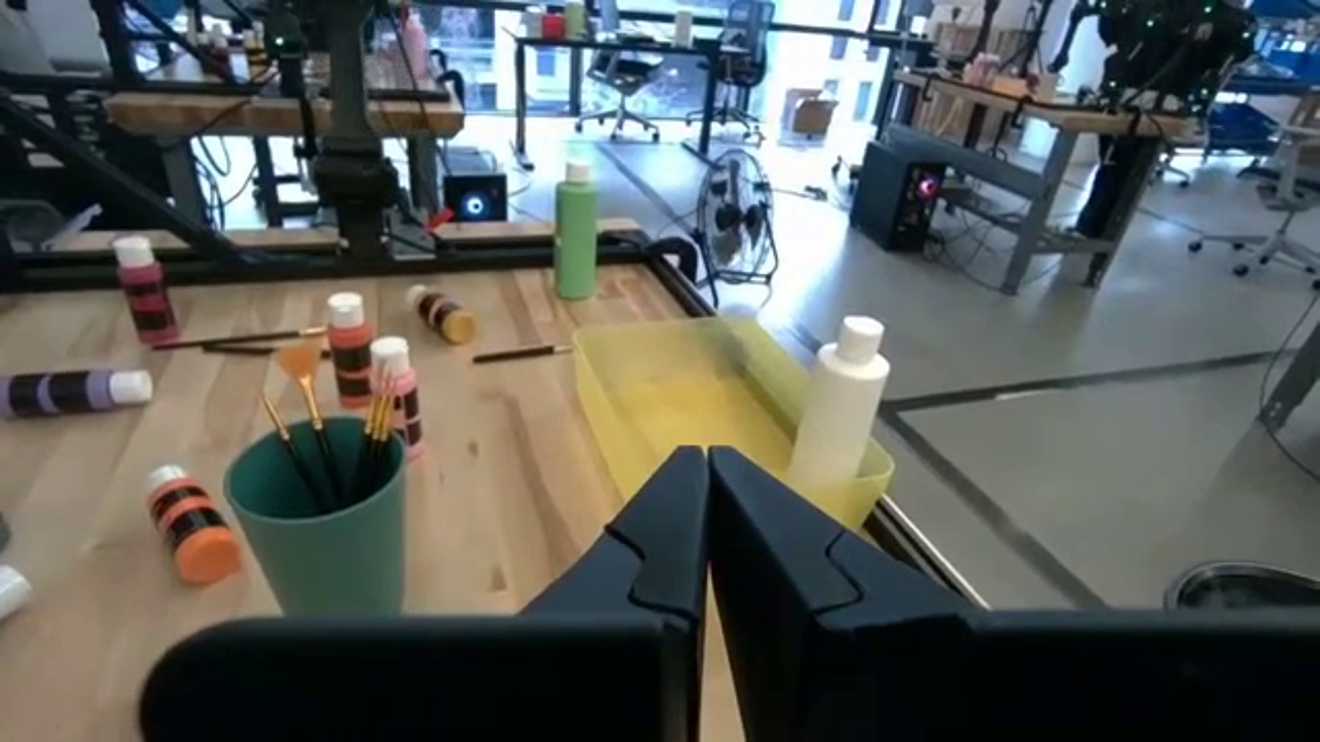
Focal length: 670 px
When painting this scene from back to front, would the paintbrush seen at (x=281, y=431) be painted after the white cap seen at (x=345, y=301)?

Yes

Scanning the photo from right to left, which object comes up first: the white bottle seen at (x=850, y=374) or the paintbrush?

The white bottle

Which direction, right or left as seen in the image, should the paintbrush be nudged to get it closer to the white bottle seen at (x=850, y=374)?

Right

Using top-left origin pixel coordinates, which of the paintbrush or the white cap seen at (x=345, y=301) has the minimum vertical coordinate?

The white cap

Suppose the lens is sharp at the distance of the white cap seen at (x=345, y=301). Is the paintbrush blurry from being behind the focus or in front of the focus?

In front of the focus

